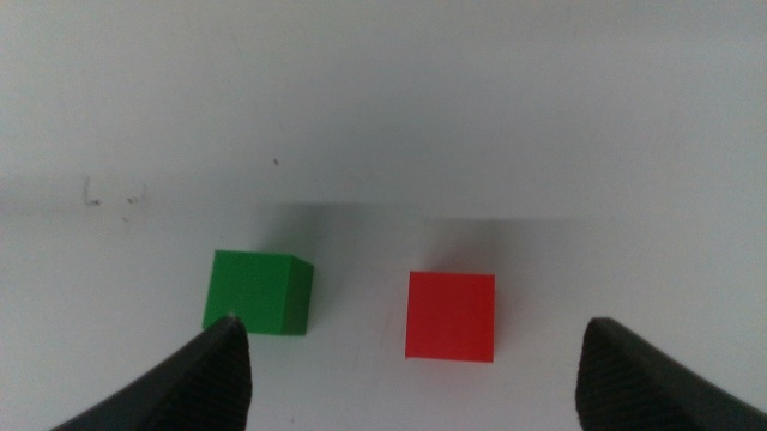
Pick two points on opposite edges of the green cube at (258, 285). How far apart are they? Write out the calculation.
Real span: about 4.5 cm
Opposite edges: (254, 331), (262, 253)
Apparent span = sqrt((262 - 254)^2 + (331 - 253)^2) = 78 px
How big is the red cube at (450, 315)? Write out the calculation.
Real span: about 4.6 cm
Opposite edges: (449, 358), (452, 273)
Apparent span = sqrt((452 - 449)^2 + (358 - 273)^2) = 85 px
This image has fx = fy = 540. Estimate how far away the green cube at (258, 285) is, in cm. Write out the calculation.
Depth = focal length * real span / apparent span = 540 * 4.5 / 78 = 31.2 cm
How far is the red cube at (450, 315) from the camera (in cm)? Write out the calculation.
Depth = focal length * real span / apparent span = 540 * 4.6 / 85 = 29.2 cm
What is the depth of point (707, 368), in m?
0.321
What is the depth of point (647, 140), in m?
0.362
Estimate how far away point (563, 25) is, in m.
0.397
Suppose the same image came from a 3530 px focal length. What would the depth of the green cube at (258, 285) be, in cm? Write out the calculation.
Depth = focal length * real span / apparent span = 3530 * 4.5 / 78 = 203.7 cm
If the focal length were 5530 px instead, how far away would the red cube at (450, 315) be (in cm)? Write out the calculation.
Depth = focal length * real span / apparent span = 5530 * 4.6 / 85 = 299.3 cm
